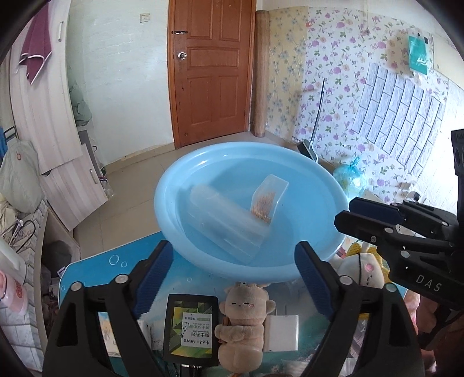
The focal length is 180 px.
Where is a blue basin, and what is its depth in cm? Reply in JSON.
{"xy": [325, 186], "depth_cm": 24.5}
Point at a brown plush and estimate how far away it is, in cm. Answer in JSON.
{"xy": [242, 319], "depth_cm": 14.3}
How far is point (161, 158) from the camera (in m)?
1.52
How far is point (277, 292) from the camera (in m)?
0.21
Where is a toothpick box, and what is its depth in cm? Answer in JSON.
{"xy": [268, 200], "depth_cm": 21.1}
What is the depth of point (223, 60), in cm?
133.6
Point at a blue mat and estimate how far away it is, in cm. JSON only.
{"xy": [90, 267], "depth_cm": 20.8}
